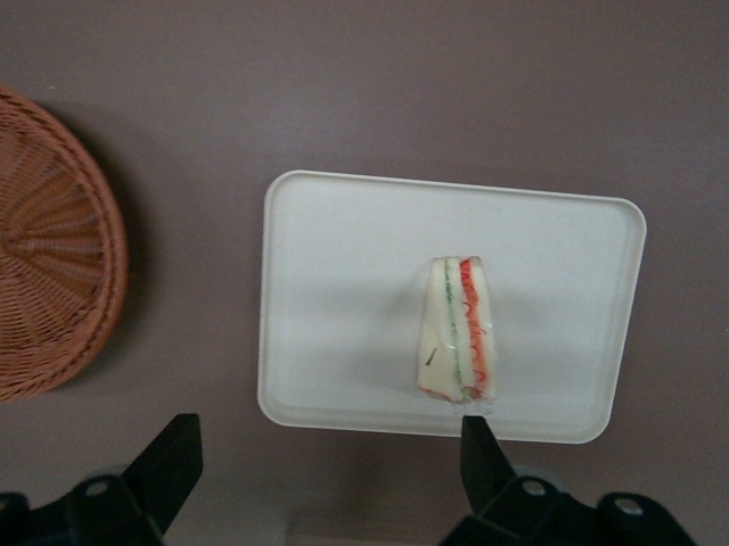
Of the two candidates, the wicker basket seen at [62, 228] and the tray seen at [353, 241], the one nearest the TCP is the tray.
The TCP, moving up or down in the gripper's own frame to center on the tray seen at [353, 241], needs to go 4.2 cm up.
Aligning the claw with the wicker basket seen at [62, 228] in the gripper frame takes 28.1 cm to the left and 5.7 cm up.
